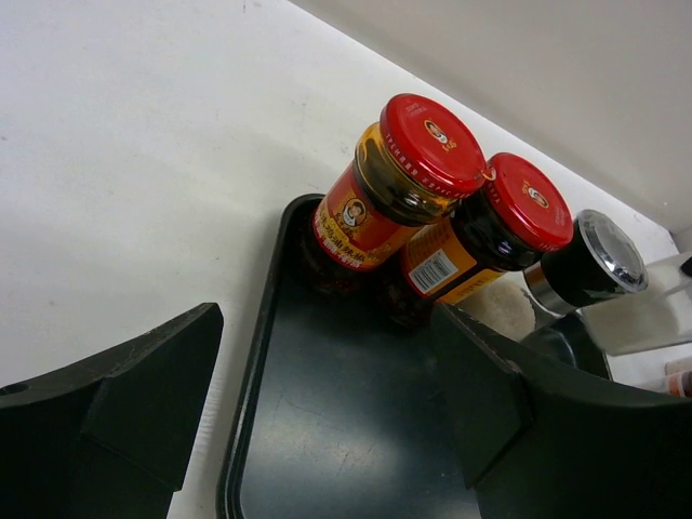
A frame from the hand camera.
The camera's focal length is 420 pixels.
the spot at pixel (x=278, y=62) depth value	420 millimetres
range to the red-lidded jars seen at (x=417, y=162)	201 millimetres
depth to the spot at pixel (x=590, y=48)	534 millimetres
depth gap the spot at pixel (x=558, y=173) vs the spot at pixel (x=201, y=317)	513 millimetres
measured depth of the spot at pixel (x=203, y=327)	130 millimetres
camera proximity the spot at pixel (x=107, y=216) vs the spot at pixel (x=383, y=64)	the spot at pixel (x=107, y=216)
